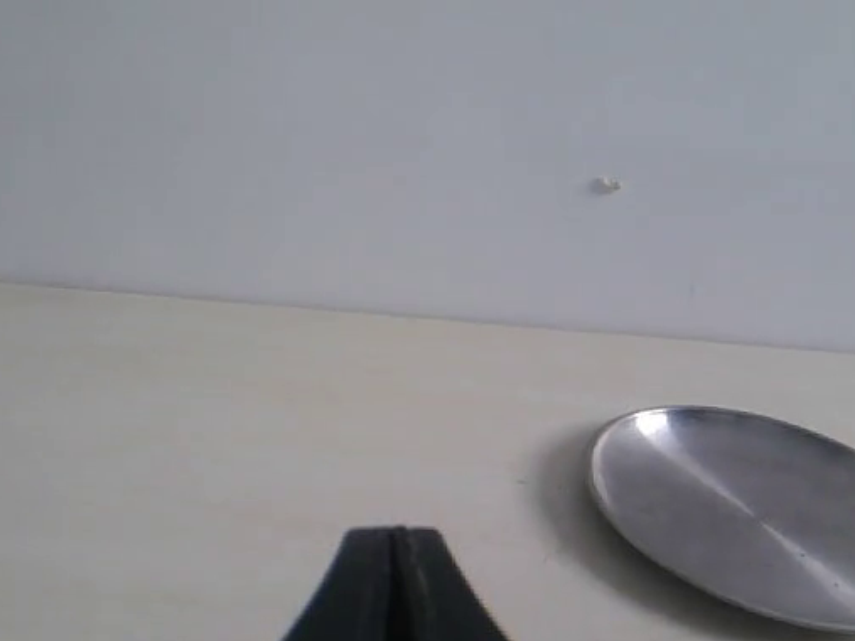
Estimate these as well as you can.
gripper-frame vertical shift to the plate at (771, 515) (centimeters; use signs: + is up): -18.1
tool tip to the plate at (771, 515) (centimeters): 43.5
